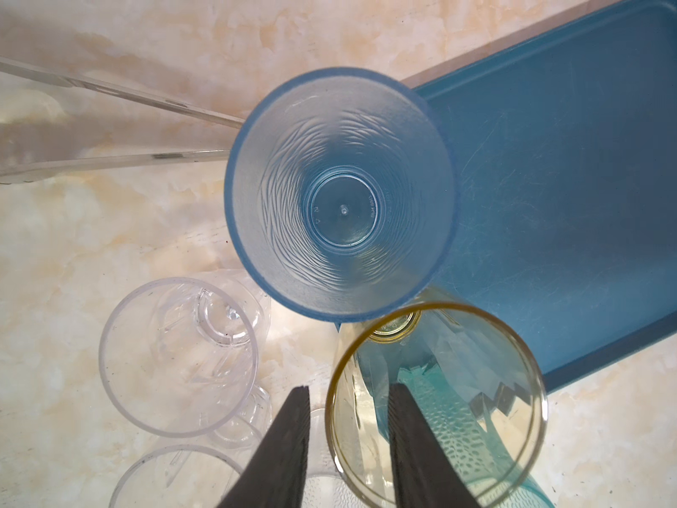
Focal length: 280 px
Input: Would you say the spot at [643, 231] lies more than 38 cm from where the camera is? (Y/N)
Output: N.
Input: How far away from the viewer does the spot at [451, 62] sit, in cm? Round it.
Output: 23 cm.
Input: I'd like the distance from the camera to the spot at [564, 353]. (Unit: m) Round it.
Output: 0.26 m.
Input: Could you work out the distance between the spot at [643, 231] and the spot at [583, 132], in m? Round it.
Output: 0.10 m.
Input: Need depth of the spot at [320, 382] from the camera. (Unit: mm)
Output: 252 mm.
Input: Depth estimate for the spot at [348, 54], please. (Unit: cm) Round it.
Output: 22 cm.
